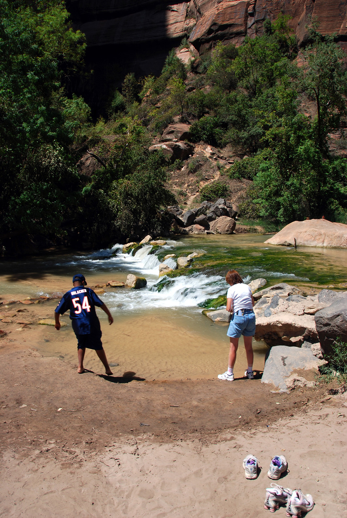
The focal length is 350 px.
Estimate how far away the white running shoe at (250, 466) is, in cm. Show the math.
Edges: (250, 454), (249, 479)
Actual span across the line of sight ≈ 21.1 cm
Apparent span = √((250 − 249)² + (479 − 454)²) = 25 px
Depth = focal length × actual span ÷ apparent span = 350 × 21.1 ÷ 25 = 295.4 cm
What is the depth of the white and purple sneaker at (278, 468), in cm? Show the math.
Edges: (277, 455), (277, 479)
Actual span across the line of sight ≈ 20.2 cm
Apparent span = 479 − 455 = 24 px
Depth = focal length × actual span ÷ apparent span = 350 × 20.2 ÷ 24 = 294.6 cm
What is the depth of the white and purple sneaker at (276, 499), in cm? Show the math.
Edges: (281, 486), (271, 512)
Actual span across the line of sight ≈ 21.1 cm
Apparent span = √((281 − 271)² + (512 − 486)²) = 28 px
Depth = focal length × actual span ÷ apparent span = 350 × 21.1 ÷ 28 = 263.8 cm
